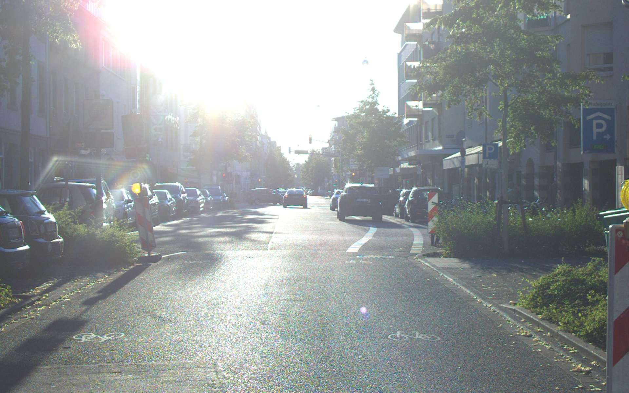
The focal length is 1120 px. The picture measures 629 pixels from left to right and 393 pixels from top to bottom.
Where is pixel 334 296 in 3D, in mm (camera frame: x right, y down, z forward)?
(294, 1364, 14755)

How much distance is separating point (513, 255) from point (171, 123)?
55.8 metres

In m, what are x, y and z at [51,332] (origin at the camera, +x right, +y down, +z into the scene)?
(-2.69, 1.44, 11.59)

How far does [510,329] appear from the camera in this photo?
11.9 m

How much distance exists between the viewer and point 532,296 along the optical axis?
15.1 metres

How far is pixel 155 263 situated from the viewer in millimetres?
21666

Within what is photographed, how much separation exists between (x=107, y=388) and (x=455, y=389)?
8.55ft

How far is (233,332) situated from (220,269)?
8.23 metres

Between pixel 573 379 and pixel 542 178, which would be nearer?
pixel 573 379

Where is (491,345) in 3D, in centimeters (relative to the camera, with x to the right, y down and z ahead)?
(170, 143, 1061)

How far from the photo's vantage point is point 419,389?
27.3ft

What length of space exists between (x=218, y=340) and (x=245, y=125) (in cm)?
6698

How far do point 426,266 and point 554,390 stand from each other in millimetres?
12188

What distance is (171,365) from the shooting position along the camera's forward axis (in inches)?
370

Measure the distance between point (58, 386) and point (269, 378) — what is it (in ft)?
5.29

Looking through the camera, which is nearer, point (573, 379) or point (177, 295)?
point (573, 379)

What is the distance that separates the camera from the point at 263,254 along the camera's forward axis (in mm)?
22802

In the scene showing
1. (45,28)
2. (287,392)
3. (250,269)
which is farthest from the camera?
(45,28)

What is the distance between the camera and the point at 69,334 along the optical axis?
1152cm

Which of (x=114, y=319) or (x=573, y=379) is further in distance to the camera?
(x=114, y=319)

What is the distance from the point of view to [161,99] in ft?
251

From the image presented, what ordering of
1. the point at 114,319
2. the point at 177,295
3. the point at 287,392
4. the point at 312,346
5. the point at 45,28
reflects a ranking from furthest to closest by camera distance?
the point at 45,28
the point at 177,295
the point at 114,319
the point at 312,346
the point at 287,392

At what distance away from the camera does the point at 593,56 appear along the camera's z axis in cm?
3537
